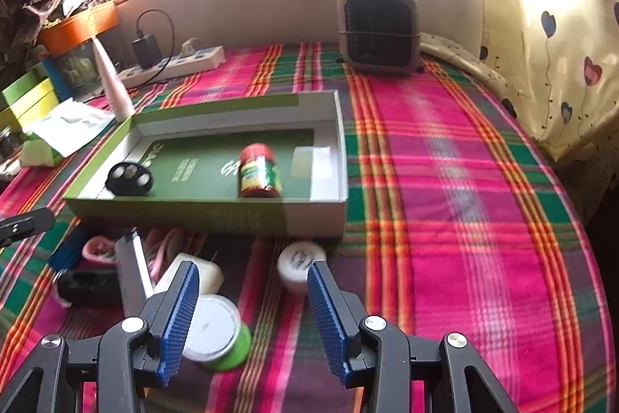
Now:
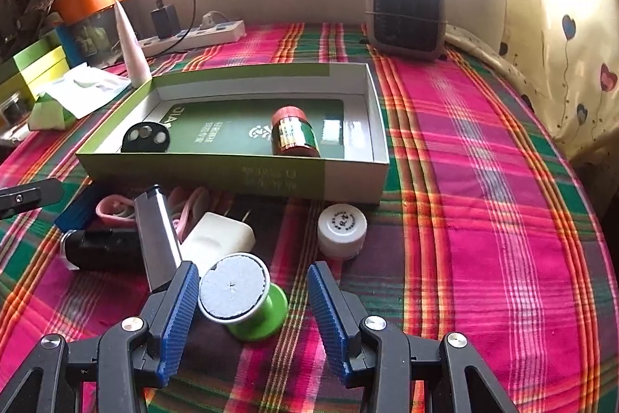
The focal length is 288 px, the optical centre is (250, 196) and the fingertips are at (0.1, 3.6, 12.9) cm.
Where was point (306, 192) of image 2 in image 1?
[270, 230]
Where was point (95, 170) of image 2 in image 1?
[81, 211]
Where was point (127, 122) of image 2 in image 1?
[110, 161]
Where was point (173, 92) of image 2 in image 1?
[152, 129]
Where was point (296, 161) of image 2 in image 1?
[256, 205]
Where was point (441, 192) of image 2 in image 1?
[408, 219]
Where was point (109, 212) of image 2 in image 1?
[95, 253]
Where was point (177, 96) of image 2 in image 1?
[156, 132]
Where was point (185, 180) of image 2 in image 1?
[161, 219]
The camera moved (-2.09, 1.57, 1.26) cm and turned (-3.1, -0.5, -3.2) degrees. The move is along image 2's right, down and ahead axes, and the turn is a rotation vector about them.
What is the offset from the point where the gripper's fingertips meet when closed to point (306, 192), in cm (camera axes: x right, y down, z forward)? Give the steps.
In image 1: (270, 230)
Lens distortion: small
With the camera's turn undone = (270, 230) rotated by (3.1, 0.5, 3.2) degrees = (271, 215)
Disparity in x = 271 - 306 = -35 px
Pixels from centre = 271 - 250 = 21 px
Depth = (focal length * move right - pixels from centre * move ahead) / disparity = (288 * (-2.09) - 21 * 1.26) / (-35) = (-601.92 - 26.46) / (-35) = -628.38 / (-35) = 18.0 cm
Right of the camera = (x - centre x) * depth / focal length = (306 - 250) * 18.0 / 288 = 3.5 cm
Down from the camera = (y - centre y) * depth / focal length = (192 - 196) * 18.0 / 288 = -0.2 cm
From the fingertips = (right, down, depth) - fingertips = (3.5, -0.2, 18.0) - (0.1, 3.6, 12.9) = (3.4, -3.8, 5.1) cm
Between the fingers? no
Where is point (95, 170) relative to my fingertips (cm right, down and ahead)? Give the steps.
In image 1: (81, 211)
Lens distortion: too large to triangulate
Depth: about 22.1 cm
Right of the camera: about -13.4 cm
Down from the camera: about -2.2 cm
From the fingertips = (right, down, depth) - fingertips = (-13.4, -2.2, 22.1) - (0.1, 3.6, 12.9) = (-13.5, -5.8, 9.2) cm
Between the fingers? no
